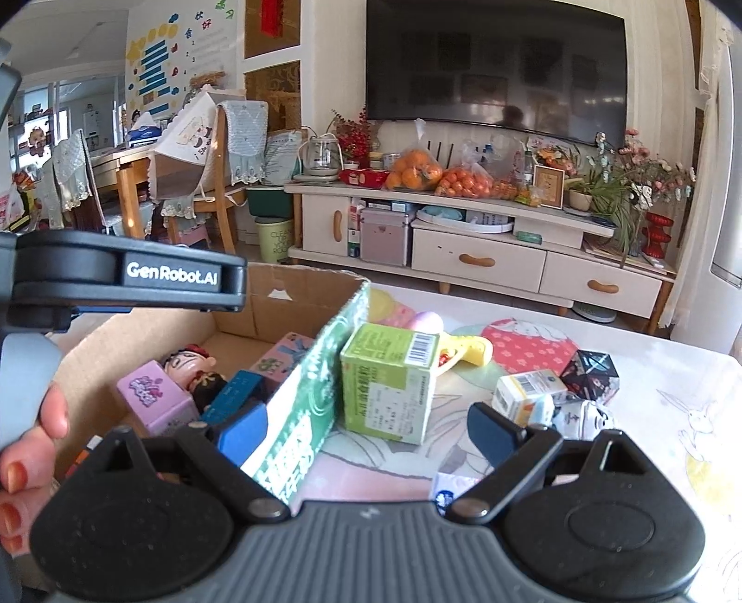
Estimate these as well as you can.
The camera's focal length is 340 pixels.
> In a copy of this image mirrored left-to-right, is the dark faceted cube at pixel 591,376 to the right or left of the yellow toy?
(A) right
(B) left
(B)
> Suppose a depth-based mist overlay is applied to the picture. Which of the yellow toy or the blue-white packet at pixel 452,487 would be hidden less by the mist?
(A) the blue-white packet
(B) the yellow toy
(A)
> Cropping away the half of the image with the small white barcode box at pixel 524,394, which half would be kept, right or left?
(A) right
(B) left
(B)
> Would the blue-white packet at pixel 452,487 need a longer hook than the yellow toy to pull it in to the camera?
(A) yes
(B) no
(B)
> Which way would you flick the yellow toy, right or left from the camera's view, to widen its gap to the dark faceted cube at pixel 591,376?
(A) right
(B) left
(B)
